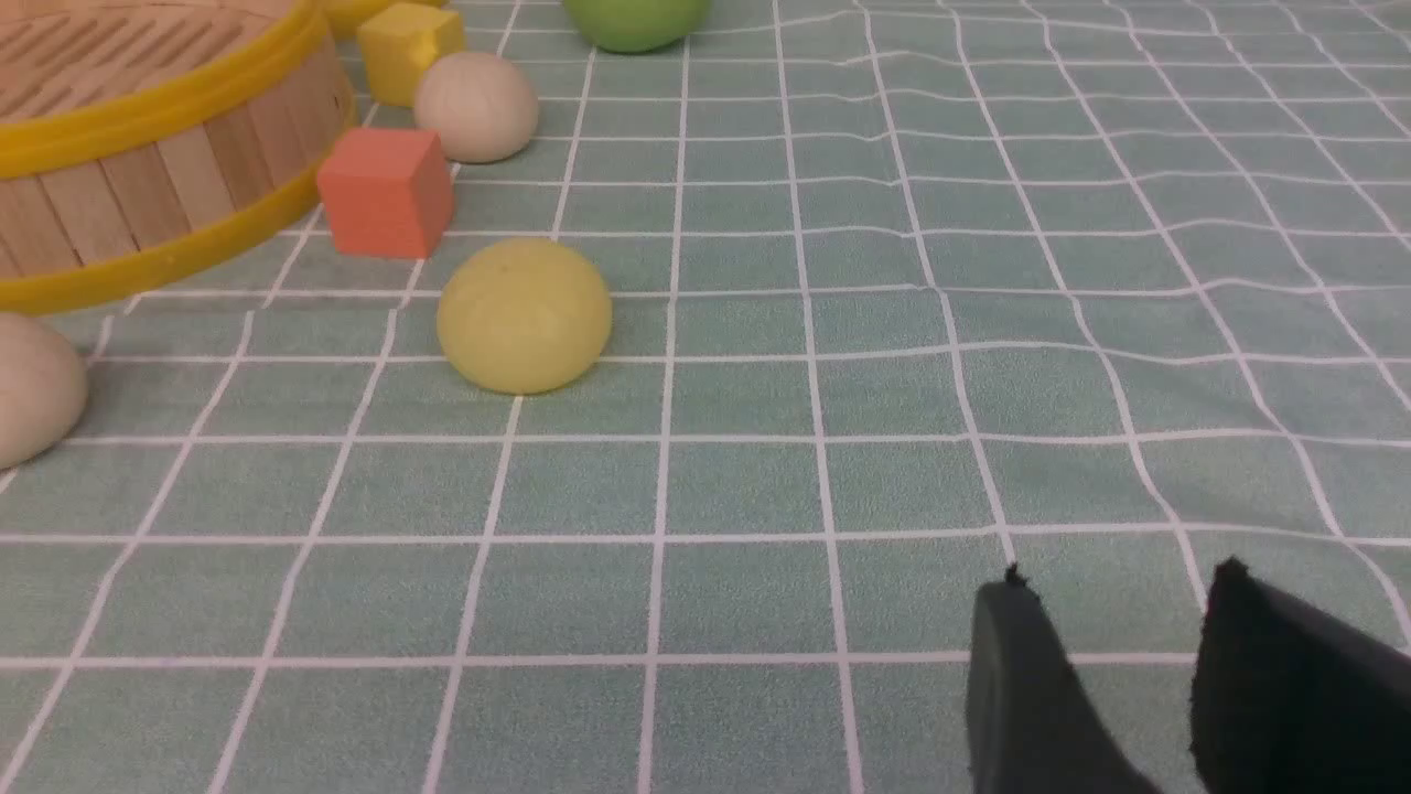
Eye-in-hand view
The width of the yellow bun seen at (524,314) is 2.2 in.
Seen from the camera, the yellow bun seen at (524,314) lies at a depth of 11.9 in.
